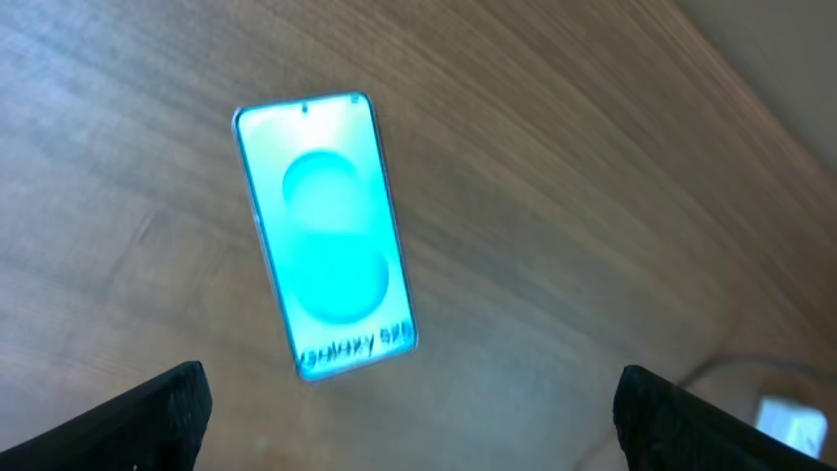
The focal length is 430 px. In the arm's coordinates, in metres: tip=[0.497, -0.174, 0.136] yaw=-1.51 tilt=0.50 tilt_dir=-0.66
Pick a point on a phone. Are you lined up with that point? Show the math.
Phone: at (311, 155)
Going straight down, the gripper lands at: (329, 277)
Gap right in the picture ≈ -0.008 m
Gap up in the picture ≈ 0.064 m
Picture right, in the arm's axes = (cos(yaw), sin(yaw)) = (cos(-1.51), sin(-1.51)) = (0.061, -0.998)
Picture up, in the arm's axes = (-sin(yaw), cos(yaw)) = (0.998, 0.061)
Move = gap right × picture right + gap up × picture up = -0.008 × (0.061, -0.998) + 0.064 × (0.998, 0.061) = (0.063, 0.012) m
New position = tip + move = (0.497, -0.174) + (0.063, 0.012) = (0.560, -0.162) m
Distance to move = √(0.063² + 0.012²) = 0.064 m
Lined up (within 0.02 m)? 0.064 ≥ 0.02, so no
